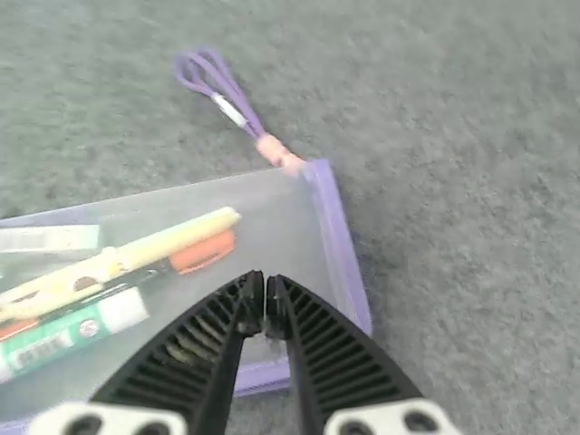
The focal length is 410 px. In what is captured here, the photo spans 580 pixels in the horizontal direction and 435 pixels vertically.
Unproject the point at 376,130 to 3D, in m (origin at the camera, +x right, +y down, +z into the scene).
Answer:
(0.062, -0.070, 0.327)

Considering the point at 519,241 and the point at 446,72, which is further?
the point at 446,72

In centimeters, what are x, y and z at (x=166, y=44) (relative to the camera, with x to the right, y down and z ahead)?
(-11.6, -15.2, 35.9)

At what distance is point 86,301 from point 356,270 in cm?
15.6

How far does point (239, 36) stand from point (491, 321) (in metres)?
0.31

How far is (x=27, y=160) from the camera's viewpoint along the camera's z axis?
0.951 ft

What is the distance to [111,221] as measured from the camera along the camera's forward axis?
270 mm

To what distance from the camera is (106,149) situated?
30.0cm

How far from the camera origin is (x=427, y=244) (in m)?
0.28

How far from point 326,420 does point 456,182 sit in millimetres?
264

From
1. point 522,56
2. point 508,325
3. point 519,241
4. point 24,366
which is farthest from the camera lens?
point 522,56

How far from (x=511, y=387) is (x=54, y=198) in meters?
0.31

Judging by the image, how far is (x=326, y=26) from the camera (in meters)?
0.39

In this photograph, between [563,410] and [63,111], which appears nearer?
[563,410]

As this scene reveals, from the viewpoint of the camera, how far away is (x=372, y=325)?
0.803 ft

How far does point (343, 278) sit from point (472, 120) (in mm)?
187

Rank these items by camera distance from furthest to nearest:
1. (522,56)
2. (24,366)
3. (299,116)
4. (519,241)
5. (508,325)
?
(522,56)
(299,116)
(519,241)
(508,325)
(24,366)

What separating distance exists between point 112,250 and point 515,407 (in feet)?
0.82

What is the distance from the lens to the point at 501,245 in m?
0.28

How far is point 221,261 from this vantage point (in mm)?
261

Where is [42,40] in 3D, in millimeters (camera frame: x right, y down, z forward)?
(-222, -154, 353)

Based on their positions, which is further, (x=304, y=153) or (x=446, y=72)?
(x=446, y=72)

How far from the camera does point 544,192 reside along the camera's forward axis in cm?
30.8
